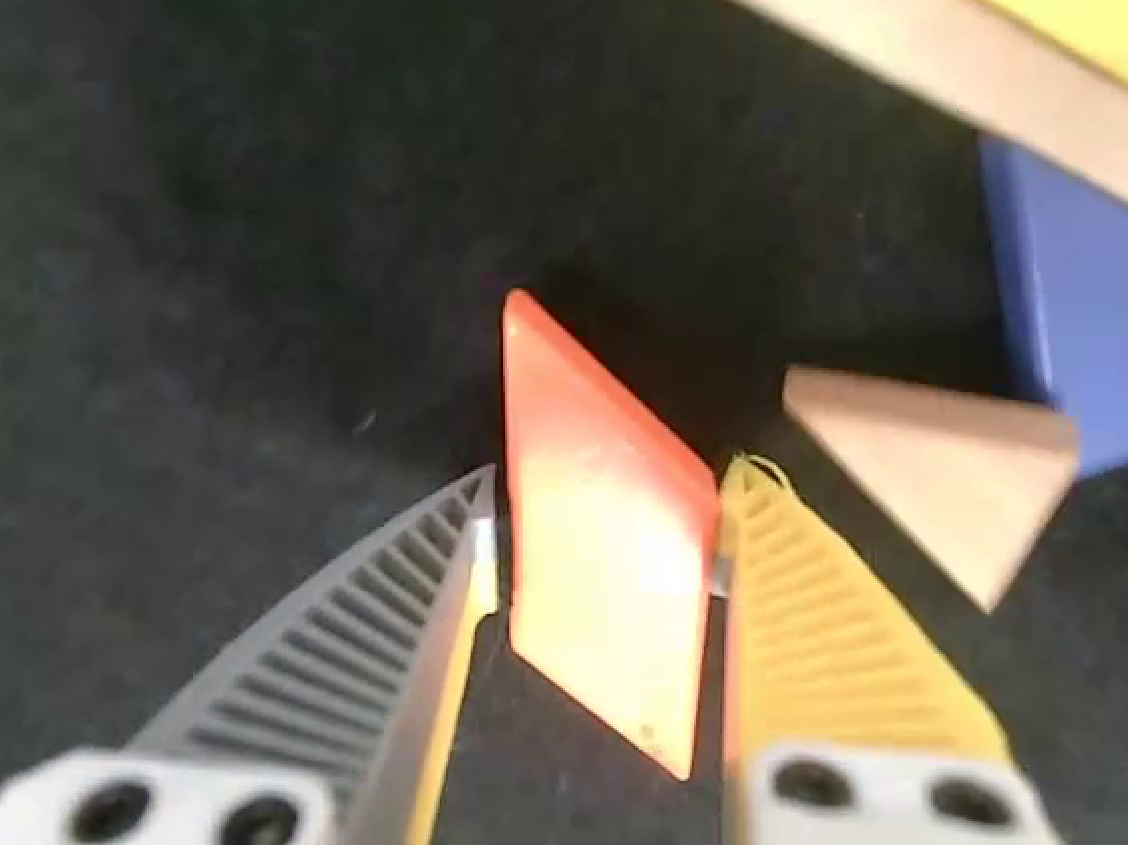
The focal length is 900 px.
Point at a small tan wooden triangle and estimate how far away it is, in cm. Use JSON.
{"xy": [969, 468], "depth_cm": 11.4}
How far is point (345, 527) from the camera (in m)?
0.124
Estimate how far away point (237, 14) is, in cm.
9.5
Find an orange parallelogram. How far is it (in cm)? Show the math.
Pixel: (617, 507)
Edges: (515, 537), (715, 531)
Size in pixels = √((715 - 515)² + (537 - 531)²) = 200 px
Physical size ≈ 2.6 cm
Depth = focal length × physical size / size in pixels = 900 × 2.6 / 200 = 11.7 cm
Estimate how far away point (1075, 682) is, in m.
0.142
